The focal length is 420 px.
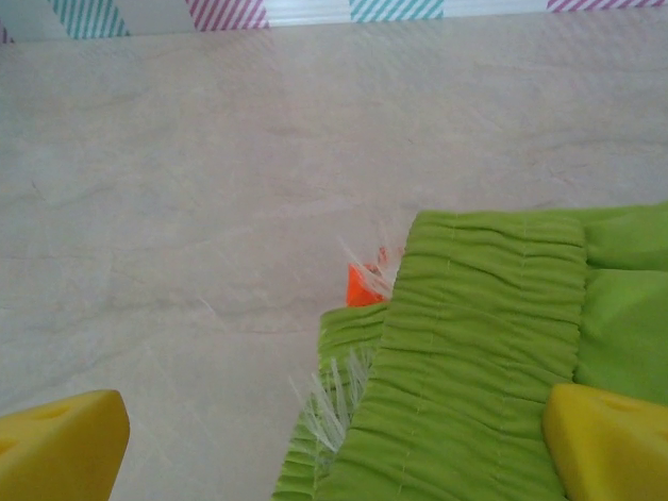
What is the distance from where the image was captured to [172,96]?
1.200 feet

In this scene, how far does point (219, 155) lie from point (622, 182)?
0.249 m

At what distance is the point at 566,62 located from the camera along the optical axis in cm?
31.2

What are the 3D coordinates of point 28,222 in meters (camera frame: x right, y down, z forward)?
(-0.206, -0.019, 0.276)

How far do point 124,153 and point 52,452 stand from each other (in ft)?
0.952

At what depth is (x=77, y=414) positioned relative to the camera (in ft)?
0.254

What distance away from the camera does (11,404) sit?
7.44 inches

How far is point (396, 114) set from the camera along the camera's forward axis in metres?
0.299

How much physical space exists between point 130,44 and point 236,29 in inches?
4.97

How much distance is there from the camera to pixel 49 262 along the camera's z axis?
24.8 cm

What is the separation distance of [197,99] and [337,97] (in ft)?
0.407

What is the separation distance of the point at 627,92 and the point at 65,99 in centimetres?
46.8

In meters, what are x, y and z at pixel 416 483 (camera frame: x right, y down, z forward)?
(0.017, 0.048, 0.086)

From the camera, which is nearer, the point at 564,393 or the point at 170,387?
the point at 564,393

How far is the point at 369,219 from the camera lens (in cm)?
23.5

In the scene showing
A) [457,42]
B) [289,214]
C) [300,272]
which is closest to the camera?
[300,272]

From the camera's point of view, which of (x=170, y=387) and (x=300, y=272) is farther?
(x=300, y=272)

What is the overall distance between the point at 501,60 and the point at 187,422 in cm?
33.1

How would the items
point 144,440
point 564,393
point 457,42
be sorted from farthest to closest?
point 457,42, point 144,440, point 564,393

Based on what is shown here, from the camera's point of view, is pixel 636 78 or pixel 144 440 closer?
pixel 144 440

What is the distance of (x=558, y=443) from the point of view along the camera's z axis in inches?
3.48

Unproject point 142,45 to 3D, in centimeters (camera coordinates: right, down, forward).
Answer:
(-21.2, -22.6, 45.5)

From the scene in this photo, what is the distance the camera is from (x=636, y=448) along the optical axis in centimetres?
6.7
